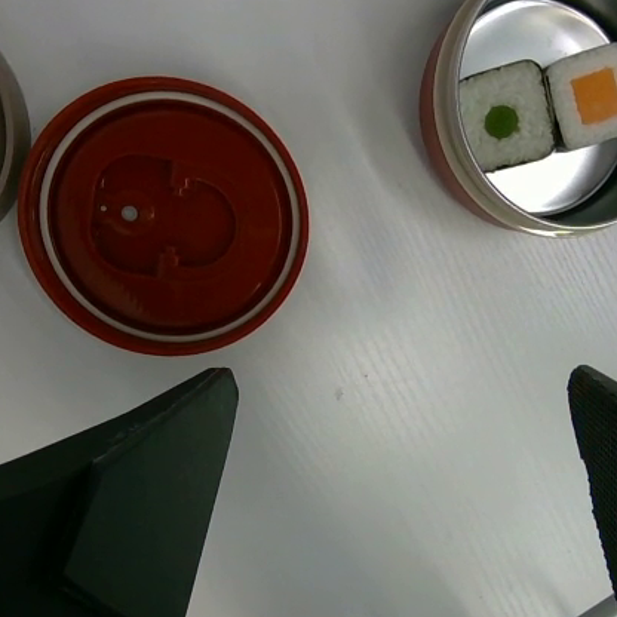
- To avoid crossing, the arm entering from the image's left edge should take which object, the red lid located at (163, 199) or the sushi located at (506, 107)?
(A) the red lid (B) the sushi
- (A) the red lid
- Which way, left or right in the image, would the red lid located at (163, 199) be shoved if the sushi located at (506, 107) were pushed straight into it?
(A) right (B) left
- (B) left
